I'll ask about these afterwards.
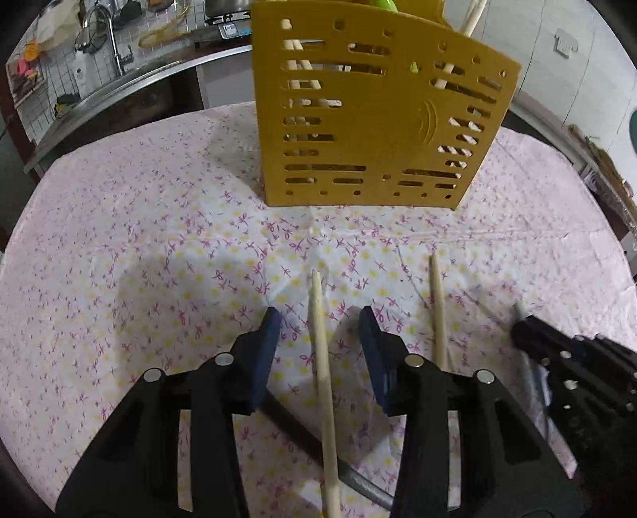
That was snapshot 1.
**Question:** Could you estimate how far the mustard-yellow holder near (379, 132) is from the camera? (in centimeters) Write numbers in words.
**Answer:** Twelve centimetres

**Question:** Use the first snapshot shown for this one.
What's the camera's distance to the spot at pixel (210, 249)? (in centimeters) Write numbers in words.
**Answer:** Fourteen centimetres

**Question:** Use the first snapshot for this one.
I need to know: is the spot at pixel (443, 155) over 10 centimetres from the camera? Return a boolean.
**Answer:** True

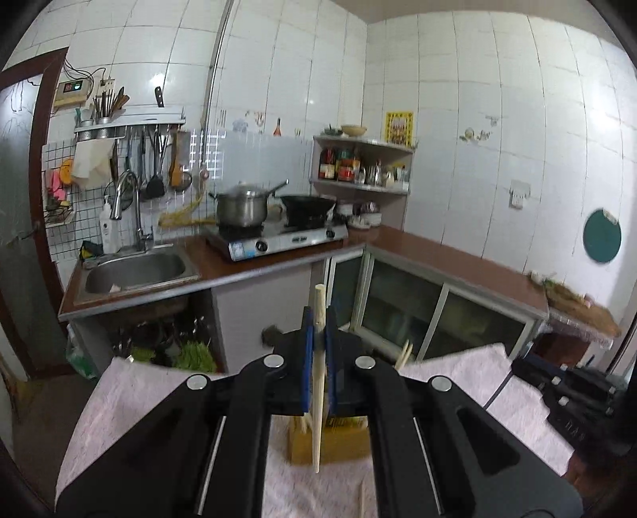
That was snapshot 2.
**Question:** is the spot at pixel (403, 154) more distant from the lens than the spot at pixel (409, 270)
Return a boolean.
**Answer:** True

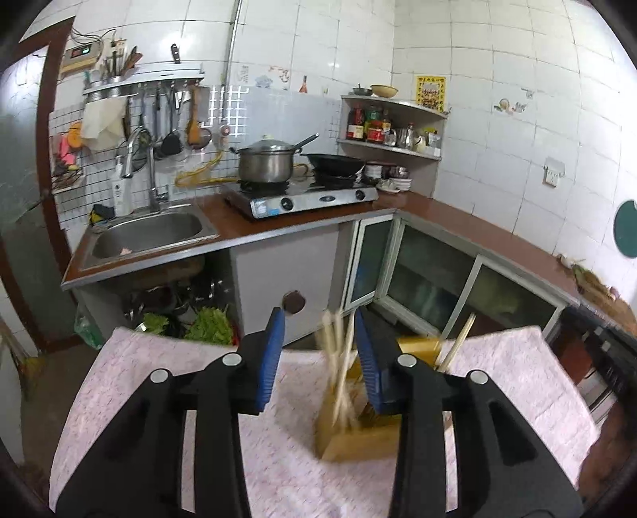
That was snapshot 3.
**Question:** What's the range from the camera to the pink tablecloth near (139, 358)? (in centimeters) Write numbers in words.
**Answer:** Thirty-two centimetres

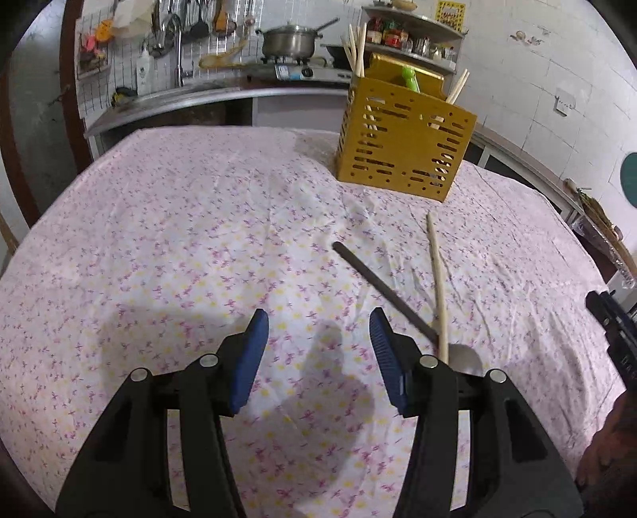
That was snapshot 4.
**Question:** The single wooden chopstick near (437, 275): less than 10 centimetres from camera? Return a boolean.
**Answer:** False

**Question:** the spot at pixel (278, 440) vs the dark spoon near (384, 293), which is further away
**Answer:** The dark spoon near (384, 293)

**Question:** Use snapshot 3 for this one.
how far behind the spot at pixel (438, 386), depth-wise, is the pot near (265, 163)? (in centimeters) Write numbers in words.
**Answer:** Eighty-seven centimetres

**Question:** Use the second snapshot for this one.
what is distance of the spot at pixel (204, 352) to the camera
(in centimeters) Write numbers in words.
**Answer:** Ninety-eight centimetres

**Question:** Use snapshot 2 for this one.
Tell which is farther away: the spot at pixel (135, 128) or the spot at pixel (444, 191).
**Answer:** The spot at pixel (444, 191)

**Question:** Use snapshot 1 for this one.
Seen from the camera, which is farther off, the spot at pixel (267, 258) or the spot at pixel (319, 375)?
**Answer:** The spot at pixel (267, 258)

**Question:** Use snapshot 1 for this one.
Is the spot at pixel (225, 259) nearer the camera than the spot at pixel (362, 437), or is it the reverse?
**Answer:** The spot at pixel (362, 437)

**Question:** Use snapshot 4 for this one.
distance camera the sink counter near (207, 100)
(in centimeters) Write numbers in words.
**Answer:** Sixty-four centimetres

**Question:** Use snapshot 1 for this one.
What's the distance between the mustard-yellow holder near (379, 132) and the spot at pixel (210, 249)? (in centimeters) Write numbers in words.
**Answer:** Twelve centimetres

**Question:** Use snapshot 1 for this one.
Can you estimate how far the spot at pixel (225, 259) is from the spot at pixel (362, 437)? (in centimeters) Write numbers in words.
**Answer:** Twelve centimetres

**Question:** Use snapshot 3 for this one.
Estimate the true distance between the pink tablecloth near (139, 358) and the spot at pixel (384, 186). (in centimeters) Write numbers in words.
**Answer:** One hundred sixty-five centimetres

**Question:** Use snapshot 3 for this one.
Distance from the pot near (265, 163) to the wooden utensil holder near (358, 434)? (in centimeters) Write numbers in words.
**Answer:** Ninety-six centimetres

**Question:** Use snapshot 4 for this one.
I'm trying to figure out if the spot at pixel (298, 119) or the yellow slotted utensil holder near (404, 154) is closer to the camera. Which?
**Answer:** The yellow slotted utensil holder near (404, 154)

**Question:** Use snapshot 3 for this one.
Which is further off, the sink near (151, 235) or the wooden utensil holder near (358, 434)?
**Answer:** The sink

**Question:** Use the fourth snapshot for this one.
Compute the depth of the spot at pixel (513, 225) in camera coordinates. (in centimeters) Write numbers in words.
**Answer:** Thirty centimetres

